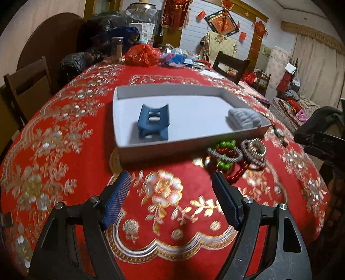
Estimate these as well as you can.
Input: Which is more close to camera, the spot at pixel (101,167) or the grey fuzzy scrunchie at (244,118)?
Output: the spot at pixel (101,167)
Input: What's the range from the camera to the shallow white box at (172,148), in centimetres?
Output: about 17.9 centimetres
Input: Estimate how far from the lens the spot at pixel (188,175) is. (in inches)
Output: about 6.8 inches
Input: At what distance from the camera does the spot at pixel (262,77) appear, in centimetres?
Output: about 241.8 centimetres
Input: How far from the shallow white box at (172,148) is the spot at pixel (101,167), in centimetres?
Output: about 10.0 centimetres
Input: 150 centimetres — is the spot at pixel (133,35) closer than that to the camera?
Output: yes
